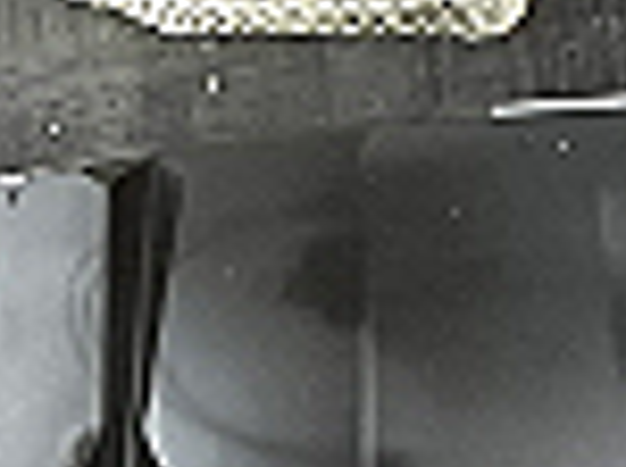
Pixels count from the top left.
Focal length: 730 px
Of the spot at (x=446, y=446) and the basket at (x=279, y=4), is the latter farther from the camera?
Yep.
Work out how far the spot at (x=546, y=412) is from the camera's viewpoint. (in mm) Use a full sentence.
In camera coordinates, the spot at (x=546, y=412) has a depth of 387 millimetres.
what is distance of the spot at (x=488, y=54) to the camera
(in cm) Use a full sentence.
The distance from the camera to the spot at (x=488, y=54) is 66.5 centimetres.
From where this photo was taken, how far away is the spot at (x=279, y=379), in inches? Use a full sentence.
From the viewpoint of this photo, the spot at (x=279, y=379) is 18.8 inches away.
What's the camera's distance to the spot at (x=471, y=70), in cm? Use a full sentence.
The spot at (x=471, y=70) appears at a camera distance of 67.0 centimetres.
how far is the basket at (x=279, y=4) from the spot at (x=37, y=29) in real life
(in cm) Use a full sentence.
The vector from the spot at (x=37, y=29) to the basket at (x=279, y=4) has a length of 40.8 centimetres.
